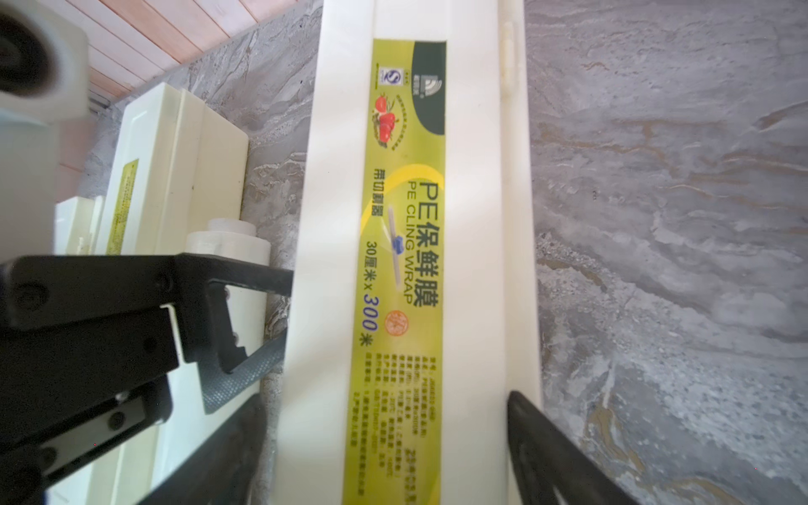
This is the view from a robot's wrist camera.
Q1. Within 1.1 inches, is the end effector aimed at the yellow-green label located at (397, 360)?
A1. yes

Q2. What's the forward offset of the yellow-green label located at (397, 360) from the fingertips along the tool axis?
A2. The yellow-green label located at (397, 360): 0.3 inches.

